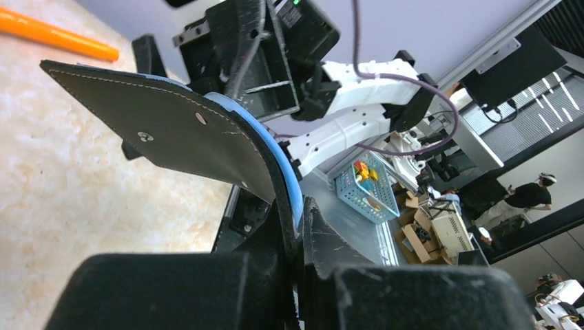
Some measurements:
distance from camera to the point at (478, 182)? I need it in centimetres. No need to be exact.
About 419 cm
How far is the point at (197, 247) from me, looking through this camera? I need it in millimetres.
About 487 mm
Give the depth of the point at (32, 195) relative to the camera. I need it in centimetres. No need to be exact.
About 37 cm
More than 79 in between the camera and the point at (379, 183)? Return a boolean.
False
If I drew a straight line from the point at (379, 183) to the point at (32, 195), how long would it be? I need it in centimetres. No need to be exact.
About 97 cm
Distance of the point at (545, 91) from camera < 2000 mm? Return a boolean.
False
